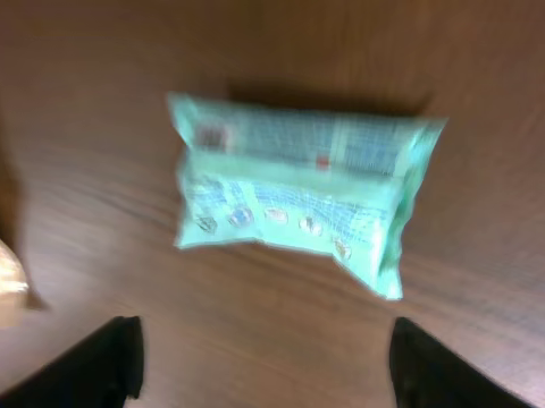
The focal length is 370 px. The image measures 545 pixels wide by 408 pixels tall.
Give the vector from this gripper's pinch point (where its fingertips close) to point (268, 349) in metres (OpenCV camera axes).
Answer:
(0.002, 0.058, 0.139)

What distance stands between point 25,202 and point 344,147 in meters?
0.253

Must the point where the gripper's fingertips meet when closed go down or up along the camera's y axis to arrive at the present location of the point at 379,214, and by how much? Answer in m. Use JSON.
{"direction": "up", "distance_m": 0.030}

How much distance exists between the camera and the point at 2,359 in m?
0.332

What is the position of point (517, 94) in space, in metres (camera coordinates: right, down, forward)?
(0.107, -0.048, 0.165)

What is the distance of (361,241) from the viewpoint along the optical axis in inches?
6.73

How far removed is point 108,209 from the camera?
25.2cm

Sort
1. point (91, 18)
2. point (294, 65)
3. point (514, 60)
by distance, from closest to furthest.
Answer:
point (514, 60) < point (294, 65) < point (91, 18)

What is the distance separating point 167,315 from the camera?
10.04 inches

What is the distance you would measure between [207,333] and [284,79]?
0.556 feet

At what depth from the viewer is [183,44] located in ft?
0.689

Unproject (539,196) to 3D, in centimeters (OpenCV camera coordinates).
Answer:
(12.0, -0.3, 17.0)

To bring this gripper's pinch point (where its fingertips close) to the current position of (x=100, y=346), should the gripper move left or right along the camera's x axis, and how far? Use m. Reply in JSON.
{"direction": "left", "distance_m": 0.031}

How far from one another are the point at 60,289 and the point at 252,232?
0.621 feet

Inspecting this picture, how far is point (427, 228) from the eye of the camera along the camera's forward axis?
0.188 meters

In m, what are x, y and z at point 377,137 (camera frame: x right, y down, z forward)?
(0.047, -0.030, 0.166)

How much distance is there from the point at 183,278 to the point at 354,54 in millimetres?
170

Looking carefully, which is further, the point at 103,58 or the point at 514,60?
the point at 103,58

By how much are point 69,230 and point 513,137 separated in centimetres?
28.3

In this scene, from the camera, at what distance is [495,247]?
0.591ft

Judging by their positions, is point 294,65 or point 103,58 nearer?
point 294,65

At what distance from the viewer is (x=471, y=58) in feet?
0.550

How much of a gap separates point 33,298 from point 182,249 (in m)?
0.162

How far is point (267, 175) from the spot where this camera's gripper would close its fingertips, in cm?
9.1

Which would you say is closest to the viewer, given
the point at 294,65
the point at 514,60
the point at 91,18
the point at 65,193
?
the point at 514,60

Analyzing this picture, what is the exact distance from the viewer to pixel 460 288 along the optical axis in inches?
7.44

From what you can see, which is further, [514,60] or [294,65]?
[294,65]
